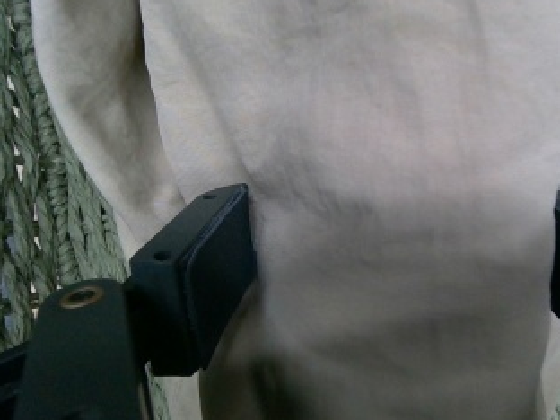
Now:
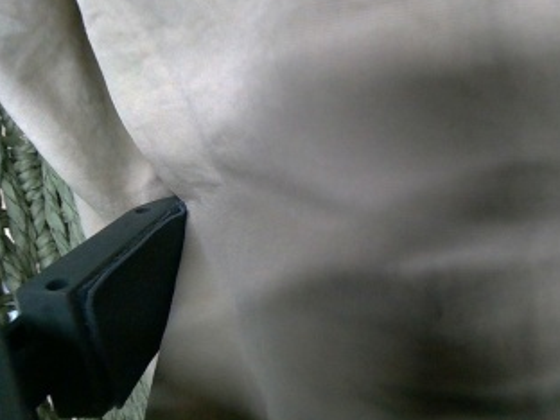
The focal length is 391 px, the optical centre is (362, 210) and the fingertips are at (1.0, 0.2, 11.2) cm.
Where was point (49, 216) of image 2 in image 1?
[71, 228]
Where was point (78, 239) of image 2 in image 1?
[94, 248]
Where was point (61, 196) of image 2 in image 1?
[84, 211]
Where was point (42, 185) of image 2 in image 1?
[67, 202]
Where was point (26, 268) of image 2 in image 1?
[48, 272]
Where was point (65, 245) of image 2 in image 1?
[83, 253]
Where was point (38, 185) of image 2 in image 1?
[63, 202]
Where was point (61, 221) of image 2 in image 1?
[82, 233]
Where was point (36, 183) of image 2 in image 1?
[62, 200]
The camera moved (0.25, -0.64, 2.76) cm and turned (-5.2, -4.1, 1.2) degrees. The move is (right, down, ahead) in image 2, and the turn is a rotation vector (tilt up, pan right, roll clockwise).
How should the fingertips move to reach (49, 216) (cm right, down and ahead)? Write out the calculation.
In image 1: (71, 228)
Lens distortion: small
Without the rotation = (71, 228) rotated by (5.2, 4.1, -1.2) degrees = (113, 198)
Disparity in x = 113 - 49 = 64 px
Pixels from centre = 113 - 362 = -249 px
Depth = (focal length × move right - pixels from centre × move ahead) / disparity = (391 × 0.25 - (-249) × 2.76) / 64 = (97.75 - (-687.24)) / 64 = 784.99 / 64 = 12.3 cm
Right of the camera ≈ -10.0 cm
Down from the camera ≈ 0.2 cm
Offset = (right, down, depth) - fingertips = (-10.0, 0.2, 12.3) - (1.0, 0.2, 11.2) = (-11.0, 0.0, 1.1) cm
Between the fingers? no
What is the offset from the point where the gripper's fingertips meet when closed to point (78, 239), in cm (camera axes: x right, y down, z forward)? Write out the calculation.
In image 1: (94, 248)
Lens distortion: small
Without the rotation = (94, 248) rotated by (5.2, 4.1, -1.2) degrees = (135, 217)
Disparity in x = 135 - 78 = 57 px
Pixels from centre = 135 - 362 = -227 px
Depth = (focal length × move right - pixels from centre × move ahead) / disparity = (391 × 0.25 - (-227) × 2.76) / 57 = (97.75 - (-626.52)) / 57 = 724.27 / 57 = 12.7 cm
Right of the camera ≈ -9.4 cm
Down from the camera ≈ 1.0 cm
Offset = (right, down, depth) - fingertips = (-9.4, 1.0, 12.7) - (1.0, 0.2, 11.2) = (-10.4, 0.8, 1.5) cm
Between the fingers? no
